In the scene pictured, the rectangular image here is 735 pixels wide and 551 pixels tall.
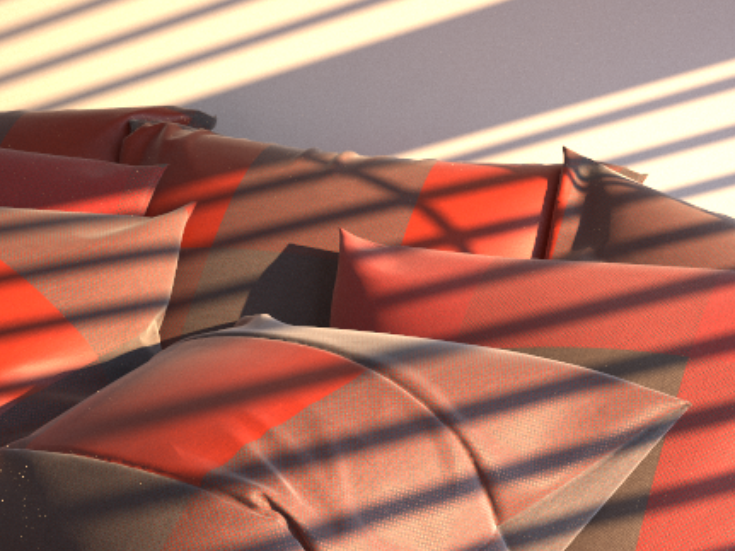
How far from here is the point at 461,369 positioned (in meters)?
1.49

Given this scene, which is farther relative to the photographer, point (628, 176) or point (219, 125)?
point (219, 125)

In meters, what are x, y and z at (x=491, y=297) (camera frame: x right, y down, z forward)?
(0.14, 0.03, 1.75)

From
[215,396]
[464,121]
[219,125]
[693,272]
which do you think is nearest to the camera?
[215,396]

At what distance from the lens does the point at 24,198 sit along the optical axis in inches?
82.9

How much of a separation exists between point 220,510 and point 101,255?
0.70 metres

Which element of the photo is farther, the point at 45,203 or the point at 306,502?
the point at 45,203

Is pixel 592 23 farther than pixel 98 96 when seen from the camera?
No

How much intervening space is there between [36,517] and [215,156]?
2.89ft

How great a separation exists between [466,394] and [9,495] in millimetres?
448

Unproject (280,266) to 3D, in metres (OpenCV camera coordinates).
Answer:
(-0.11, -0.01, 2.01)

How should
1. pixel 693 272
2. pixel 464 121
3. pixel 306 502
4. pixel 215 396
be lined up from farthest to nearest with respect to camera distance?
pixel 464 121 → pixel 693 272 → pixel 215 396 → pixel 306 502

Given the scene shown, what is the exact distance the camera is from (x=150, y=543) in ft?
4.27

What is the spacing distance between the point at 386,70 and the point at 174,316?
584mm

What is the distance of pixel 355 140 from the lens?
7.90 feet

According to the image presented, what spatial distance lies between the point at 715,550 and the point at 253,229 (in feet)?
2.81

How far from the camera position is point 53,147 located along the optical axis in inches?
91.2

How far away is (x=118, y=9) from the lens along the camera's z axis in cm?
256

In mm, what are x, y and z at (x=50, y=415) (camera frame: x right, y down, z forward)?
(-364, 162, 1768)

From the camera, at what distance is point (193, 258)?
2069 millimetres

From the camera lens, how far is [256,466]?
1.34 m

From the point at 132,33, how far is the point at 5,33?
0.78 feet

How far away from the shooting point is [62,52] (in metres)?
2.60
